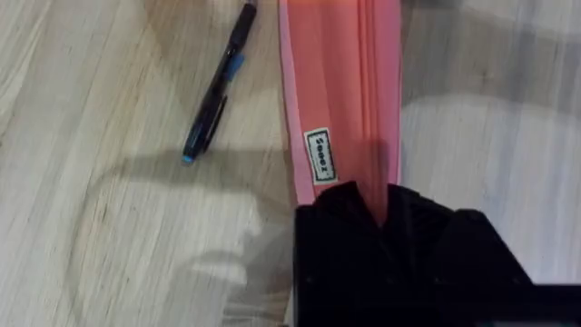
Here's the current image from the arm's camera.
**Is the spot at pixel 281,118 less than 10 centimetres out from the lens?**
No.

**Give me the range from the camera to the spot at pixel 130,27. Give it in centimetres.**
25.2

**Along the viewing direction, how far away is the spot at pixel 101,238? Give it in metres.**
0.237

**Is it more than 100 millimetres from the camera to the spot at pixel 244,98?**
Yes.

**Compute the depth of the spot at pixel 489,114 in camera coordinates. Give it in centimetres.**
28.3

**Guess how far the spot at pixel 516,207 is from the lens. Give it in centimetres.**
27.8

